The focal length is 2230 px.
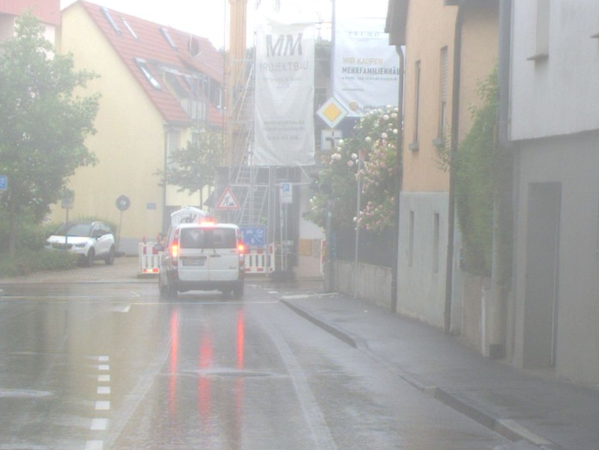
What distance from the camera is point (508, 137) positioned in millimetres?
26822

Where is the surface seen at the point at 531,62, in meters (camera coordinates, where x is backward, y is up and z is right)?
(-25.79, 1.86, 2.68)

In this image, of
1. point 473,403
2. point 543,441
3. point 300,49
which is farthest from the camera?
point 300,49

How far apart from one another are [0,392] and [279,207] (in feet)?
35.5

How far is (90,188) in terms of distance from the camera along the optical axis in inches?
3099

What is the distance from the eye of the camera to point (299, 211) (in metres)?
76.2

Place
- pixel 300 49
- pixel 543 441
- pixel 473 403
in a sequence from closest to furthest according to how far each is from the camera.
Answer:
pixel 543 441
pixel 473 403
pixel 300 49

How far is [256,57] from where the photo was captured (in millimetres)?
78956

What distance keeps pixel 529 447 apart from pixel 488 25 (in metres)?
16.7

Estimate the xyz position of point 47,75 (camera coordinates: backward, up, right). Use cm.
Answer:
(-7562, 501, -849)

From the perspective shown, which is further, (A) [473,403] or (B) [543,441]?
(A) [473,403]

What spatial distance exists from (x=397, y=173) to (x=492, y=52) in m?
10.9

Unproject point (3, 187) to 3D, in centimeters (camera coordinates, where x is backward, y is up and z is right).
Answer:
(-7201, 120, -952)

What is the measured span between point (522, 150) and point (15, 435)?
48.1 metres

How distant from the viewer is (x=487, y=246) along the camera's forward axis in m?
29.2

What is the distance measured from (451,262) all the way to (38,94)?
4258 centimetres

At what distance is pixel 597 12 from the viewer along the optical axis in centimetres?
2163

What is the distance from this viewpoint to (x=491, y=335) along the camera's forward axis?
29.4 meters

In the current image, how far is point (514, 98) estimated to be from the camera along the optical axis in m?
26.4

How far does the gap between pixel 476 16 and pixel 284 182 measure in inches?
1580

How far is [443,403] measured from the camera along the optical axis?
20061mm
